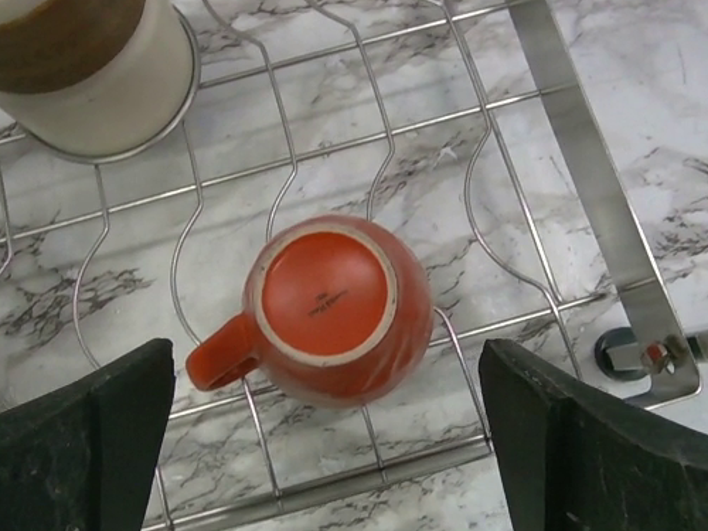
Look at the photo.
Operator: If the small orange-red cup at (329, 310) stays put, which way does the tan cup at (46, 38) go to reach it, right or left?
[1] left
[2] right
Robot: [2]
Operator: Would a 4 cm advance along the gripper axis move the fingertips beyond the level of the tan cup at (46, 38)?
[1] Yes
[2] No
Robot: [2]
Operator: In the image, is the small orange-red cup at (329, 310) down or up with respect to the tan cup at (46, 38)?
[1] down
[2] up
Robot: [1]
